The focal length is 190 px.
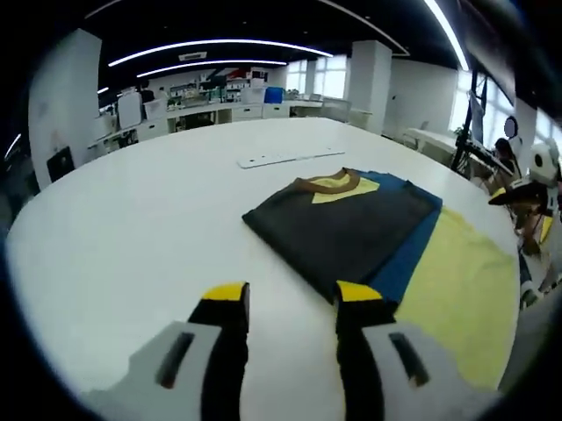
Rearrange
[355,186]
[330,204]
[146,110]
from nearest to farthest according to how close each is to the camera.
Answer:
[330,204], [355,186], [146,110]

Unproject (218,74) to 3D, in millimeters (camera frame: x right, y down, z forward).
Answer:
(-2449, -4534, 4862)

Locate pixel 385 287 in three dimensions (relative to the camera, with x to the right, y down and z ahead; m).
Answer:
(0.096, 0.080, 0.153)

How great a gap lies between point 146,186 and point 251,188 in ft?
0.795

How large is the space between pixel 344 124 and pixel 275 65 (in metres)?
6.765

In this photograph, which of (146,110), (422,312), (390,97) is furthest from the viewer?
(390,97)

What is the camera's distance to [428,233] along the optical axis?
0.222 m

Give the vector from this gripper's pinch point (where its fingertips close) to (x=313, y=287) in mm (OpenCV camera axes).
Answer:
(25, 25, 36)

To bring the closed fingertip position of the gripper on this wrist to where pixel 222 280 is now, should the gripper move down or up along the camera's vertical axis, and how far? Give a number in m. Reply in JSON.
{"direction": "down", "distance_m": 0.022}

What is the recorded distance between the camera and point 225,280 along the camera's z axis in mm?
164

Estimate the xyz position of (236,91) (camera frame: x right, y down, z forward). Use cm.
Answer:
(-171.0, -373.5, 502.5)

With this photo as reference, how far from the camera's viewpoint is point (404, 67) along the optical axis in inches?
115.54

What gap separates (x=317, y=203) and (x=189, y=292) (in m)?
0.202

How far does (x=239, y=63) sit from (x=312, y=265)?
7220 millimetres

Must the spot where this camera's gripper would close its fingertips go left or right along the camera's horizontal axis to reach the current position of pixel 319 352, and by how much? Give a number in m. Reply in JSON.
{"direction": "right", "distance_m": 0.026}

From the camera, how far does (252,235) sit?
0.712 ft

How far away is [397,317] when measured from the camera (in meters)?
0.127

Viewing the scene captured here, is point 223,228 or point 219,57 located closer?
point 223,228

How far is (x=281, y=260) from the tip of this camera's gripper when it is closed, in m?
0.064

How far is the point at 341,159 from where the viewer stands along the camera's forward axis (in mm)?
450

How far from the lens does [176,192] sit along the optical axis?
0.955 feet

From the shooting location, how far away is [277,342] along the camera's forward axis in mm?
117

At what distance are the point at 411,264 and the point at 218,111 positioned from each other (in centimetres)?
298.0

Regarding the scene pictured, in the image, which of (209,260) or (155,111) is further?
(155,111)

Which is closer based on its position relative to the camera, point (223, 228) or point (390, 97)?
point (223, 228)

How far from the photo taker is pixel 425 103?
2.944 m

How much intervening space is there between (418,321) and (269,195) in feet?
0.876
